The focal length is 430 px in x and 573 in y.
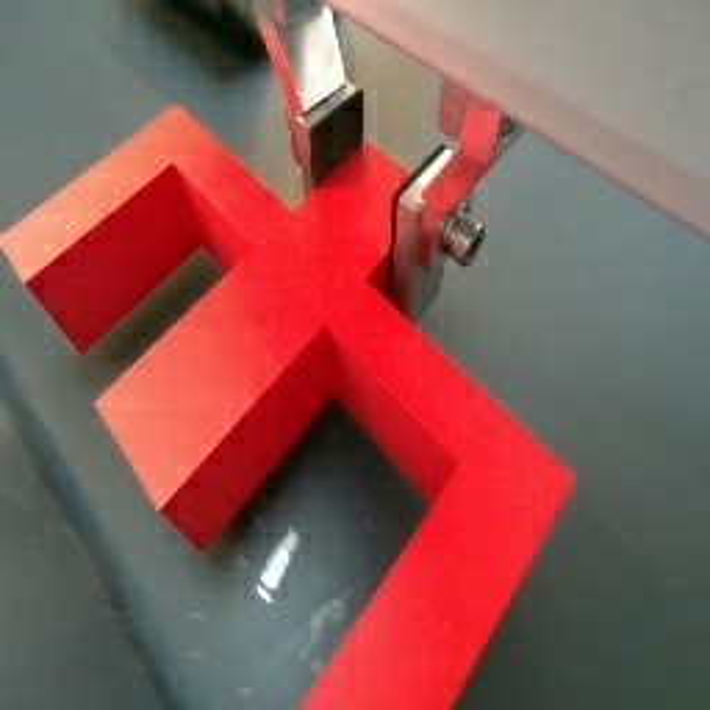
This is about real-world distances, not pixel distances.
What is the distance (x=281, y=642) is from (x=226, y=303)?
77 mm

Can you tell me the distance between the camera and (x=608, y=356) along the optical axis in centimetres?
16.0

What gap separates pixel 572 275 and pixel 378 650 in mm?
140

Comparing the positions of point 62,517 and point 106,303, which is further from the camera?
point 106,303

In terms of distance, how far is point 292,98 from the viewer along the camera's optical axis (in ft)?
0.456

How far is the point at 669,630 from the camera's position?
0.404ft

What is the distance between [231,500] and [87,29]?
0.852 ft

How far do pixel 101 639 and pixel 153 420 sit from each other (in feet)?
0.150

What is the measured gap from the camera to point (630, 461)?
0.471 feet

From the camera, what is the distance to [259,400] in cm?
11.9

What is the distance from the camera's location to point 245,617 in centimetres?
12.8

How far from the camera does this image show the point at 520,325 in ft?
0.547

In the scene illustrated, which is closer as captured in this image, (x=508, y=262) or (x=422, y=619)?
(x=422, y=619)

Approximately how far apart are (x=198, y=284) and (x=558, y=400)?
14.4 centimetres

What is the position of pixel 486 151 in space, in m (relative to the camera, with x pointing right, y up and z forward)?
(0.035, 0.039, 0.109)

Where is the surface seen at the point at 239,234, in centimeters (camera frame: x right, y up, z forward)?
(-3.6, 3.0, 14.5)

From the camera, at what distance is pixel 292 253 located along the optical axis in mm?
138

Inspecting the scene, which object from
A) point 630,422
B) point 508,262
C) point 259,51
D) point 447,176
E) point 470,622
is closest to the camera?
point 470,622

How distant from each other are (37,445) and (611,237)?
23.4 cm

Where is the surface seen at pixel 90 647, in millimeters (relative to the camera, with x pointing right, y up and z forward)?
(-67, -58, 112)

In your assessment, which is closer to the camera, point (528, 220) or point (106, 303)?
point (106, 303)

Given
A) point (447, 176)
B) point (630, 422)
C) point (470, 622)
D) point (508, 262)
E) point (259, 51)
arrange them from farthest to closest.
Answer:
point (259, 51), point (508, 262), point (630, 422), point (447, 176), point (470, 622)

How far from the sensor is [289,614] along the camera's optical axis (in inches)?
5.06
